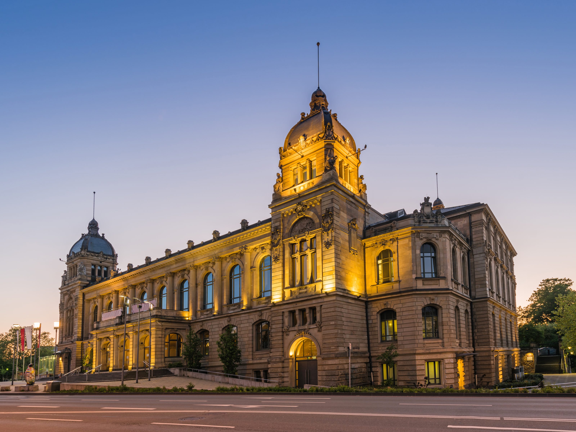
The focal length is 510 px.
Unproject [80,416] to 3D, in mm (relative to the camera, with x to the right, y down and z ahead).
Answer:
(-7406, 7150, 17984)

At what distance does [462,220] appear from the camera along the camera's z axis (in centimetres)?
5106

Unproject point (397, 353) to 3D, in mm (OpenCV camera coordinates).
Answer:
(8972, 11261, 41438)

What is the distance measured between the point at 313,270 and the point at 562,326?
37431 millimetres

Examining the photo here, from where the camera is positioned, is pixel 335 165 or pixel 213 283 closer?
pixel 335 165

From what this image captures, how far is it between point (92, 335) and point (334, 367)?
50.6m

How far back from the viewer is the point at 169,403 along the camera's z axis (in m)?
23.9

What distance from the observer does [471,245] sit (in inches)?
1946

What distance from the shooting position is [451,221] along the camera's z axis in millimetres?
51938

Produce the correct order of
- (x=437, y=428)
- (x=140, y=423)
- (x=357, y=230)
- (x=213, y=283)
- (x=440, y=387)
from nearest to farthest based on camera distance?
(x=437, y=428)
(x=140, y=423)
(x=440, y=387)
(x=357, y=230)
(x=213, y=283)

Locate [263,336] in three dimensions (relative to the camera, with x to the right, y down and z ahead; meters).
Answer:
(-2.53, 12.24, 51.16)

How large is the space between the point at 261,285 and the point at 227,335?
259 inches

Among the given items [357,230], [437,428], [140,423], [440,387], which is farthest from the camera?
[357,230]

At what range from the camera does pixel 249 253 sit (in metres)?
54.6

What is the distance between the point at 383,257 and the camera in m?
45.7

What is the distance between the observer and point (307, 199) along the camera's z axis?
46469 millimetres

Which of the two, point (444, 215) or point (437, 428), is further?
point (444, 215)

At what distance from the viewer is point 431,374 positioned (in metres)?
40.6

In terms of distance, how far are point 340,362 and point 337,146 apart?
65.6ft

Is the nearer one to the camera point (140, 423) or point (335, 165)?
point (140, 423)

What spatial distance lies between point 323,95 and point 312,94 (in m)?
1.24

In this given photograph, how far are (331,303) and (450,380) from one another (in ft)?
36.1

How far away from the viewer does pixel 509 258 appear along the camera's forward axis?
64.7 meters
